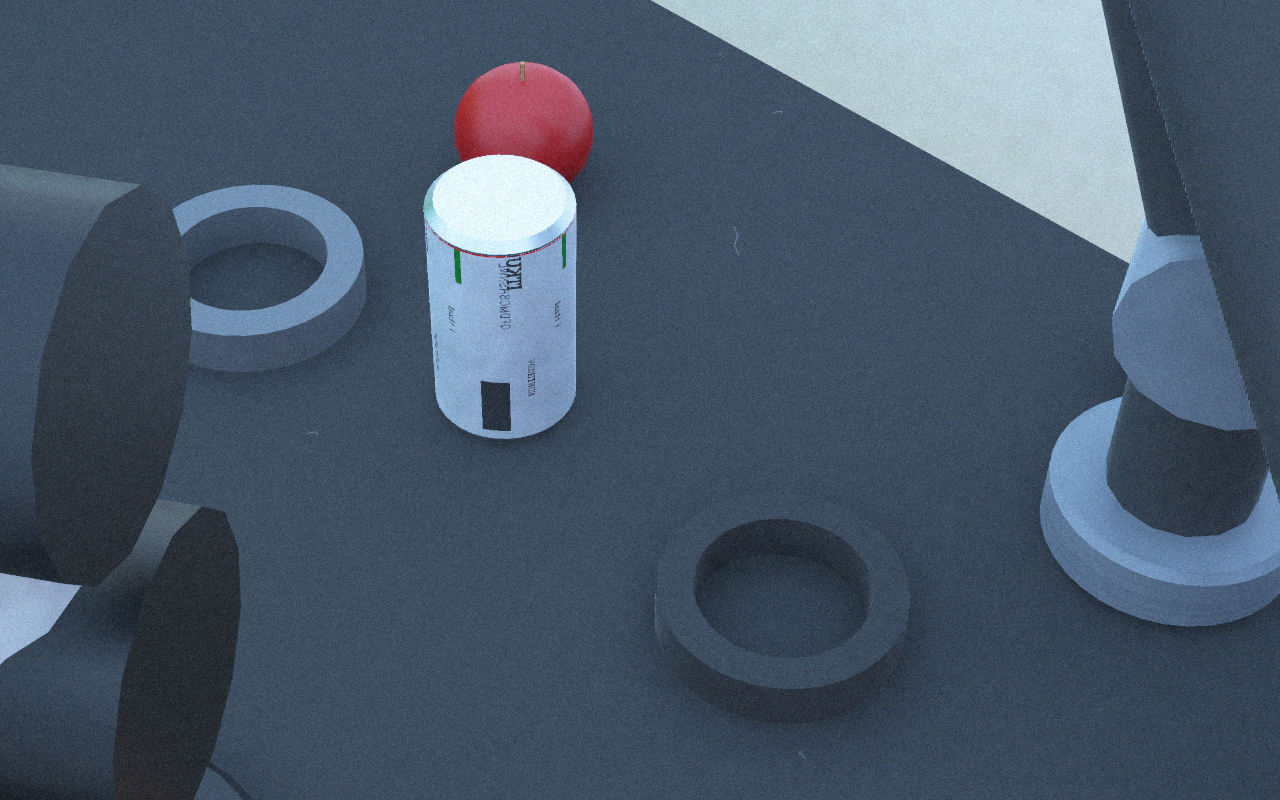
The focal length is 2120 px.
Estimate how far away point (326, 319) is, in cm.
100.9
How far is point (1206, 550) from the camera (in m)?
0.897
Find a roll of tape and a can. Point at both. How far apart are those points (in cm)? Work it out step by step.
Roll of tape: at (295, 317), depth ≈ 100.1 cm
Can: at (502, 295), depth ≈ 91.1 cm
Offset across the image ≈ 10.4 cm
Depth offset = 100.1 - 91.1 = 9.0 cm
Total distance = √(offset across the image² + depth offset²) = √(10.4² + 9.0²) = 13.8 cm
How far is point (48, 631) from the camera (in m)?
0.612
